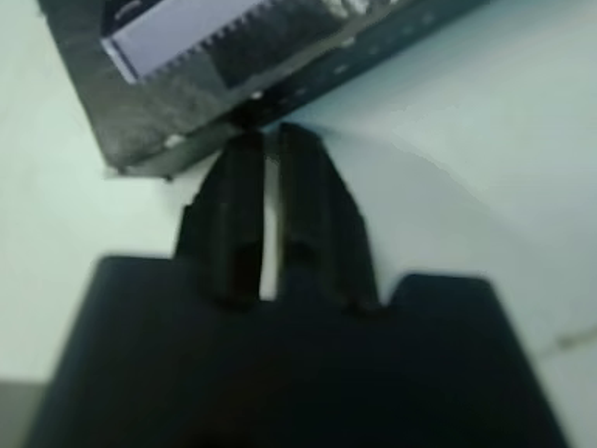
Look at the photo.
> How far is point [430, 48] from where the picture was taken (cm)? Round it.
12
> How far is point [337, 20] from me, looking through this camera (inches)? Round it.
4
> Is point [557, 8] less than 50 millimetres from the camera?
No
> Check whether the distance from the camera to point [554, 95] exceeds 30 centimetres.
No
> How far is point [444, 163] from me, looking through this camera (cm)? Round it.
13
